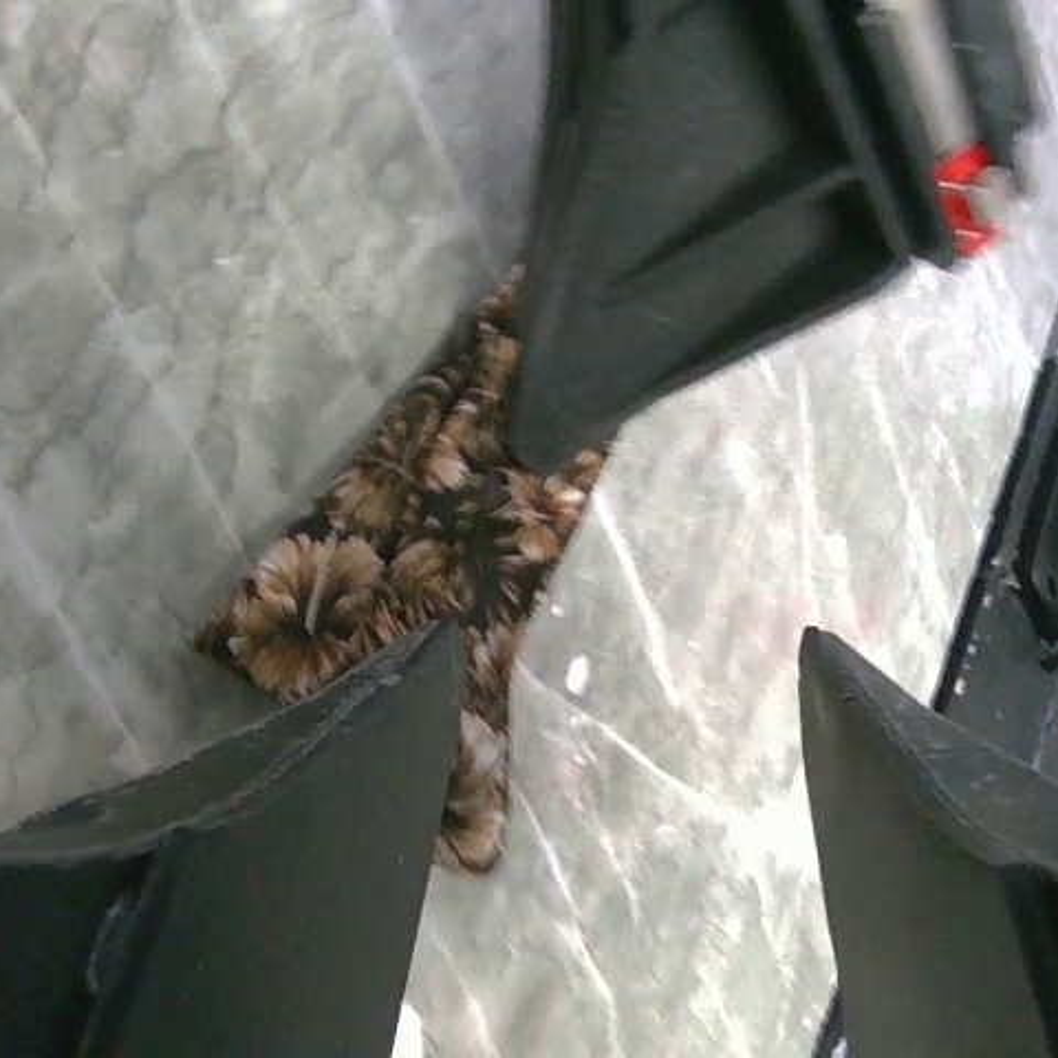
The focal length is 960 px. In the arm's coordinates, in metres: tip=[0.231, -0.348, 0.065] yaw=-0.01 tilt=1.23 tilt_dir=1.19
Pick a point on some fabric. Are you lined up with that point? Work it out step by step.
Fabric: at (433, 534)
Going straight down, the gripper lands at: (494, 654)
Offset right in the image ~ -0.012 m
Offset up in the image ~ 0.021 m
Image right, in the arm's axes = (cos(yaw), sin(yaw)) = (cos(-0.01), sin(-0.01)) = (1.000, -0.010)
Image up, in the arm's axes = (-sin(yaw), cos(yaw)) = (0.010, 1.000)
Move = offset right * image right + offset up * image up = -0.012 * (1.000, -0.010) + 0.021 * (0.010, 1.000) = (-0.012, 0.021) m
Goal = tip + move = (0.231, -0.348) + (-0.012, 0.021) = (0.219, -0.327) m
Length of the move = sqrt((-0.012)**2 + 0.021**2) = 0.024 m
Lined up (within 0.02 m)? 0.024 >= 0.02, so no
